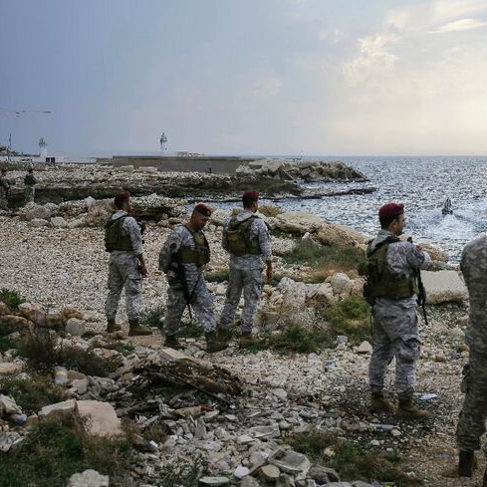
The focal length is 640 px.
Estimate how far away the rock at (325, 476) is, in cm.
458.6
